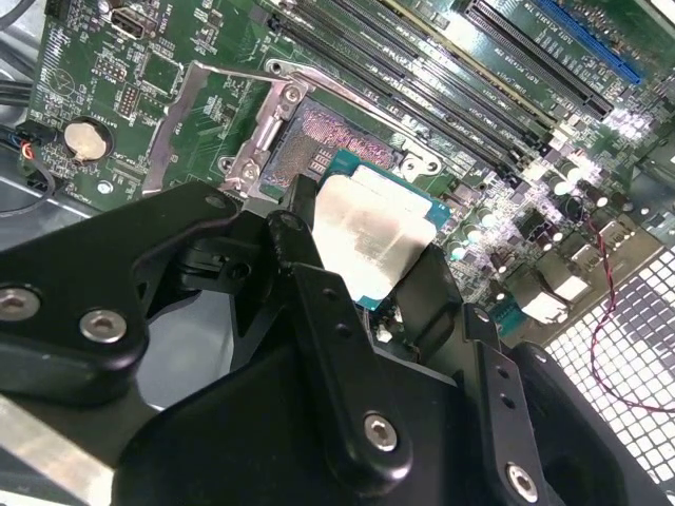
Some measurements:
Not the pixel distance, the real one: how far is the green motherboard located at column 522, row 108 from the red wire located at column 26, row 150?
24.3 centimetres.

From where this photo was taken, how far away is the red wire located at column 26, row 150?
19.8 centimetres.

